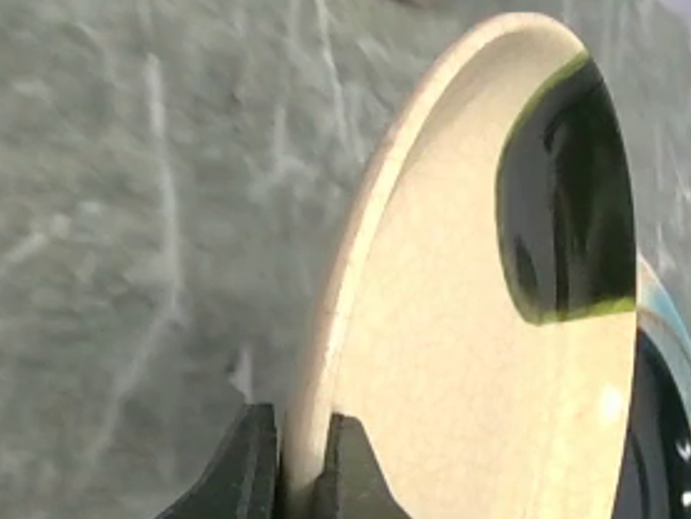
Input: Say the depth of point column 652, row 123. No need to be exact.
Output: 66 centimetres
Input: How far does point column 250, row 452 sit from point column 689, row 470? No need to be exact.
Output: 38 centimetres
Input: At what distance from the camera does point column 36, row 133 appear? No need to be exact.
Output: 33 centimetres
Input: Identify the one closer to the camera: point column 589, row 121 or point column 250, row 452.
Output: point column 250, row 452
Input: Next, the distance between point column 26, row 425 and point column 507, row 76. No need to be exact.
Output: 20 centimetres
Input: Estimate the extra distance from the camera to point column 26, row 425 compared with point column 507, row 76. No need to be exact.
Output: 13 centimetres
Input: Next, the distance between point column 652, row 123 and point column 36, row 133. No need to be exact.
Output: 45 centimetres
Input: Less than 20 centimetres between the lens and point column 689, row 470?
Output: no
